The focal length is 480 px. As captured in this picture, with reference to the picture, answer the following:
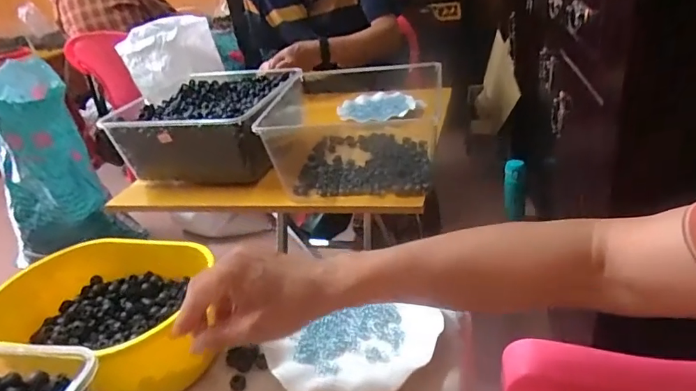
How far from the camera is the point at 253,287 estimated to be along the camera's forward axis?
38.1 cm

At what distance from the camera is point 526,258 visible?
408mm

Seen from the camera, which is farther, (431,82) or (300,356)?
(431,82)

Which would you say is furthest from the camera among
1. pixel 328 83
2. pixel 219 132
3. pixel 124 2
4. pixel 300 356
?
pixel 124 2

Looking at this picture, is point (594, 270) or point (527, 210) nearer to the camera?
point (594, 270)

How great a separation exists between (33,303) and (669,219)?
0.662 metres

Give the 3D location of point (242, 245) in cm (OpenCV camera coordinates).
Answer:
(-37.1, 17.6, 175.0)

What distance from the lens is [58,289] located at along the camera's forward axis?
60.3 centimetres

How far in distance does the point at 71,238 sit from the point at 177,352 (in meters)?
1.334

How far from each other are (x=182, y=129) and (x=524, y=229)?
63.5cm

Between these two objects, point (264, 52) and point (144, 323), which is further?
point (264, 52)

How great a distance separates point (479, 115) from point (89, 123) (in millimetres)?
1974

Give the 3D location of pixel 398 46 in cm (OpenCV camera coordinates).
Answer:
(15.6, -45.2, 143.9)

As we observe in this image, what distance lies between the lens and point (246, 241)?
175.5 cm

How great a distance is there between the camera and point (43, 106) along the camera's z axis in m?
1.372

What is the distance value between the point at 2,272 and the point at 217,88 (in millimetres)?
1739

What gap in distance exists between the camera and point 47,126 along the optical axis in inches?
55.07

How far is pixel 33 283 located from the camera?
0.587 meters

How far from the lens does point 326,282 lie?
0.395 metres

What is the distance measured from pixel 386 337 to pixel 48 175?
4.337 ft

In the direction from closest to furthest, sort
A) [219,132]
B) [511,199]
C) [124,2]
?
[219,132] < [511,199] < [124,2]

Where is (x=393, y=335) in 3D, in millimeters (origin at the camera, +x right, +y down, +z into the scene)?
(51, 150, 514)

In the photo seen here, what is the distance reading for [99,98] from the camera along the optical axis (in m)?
2.227
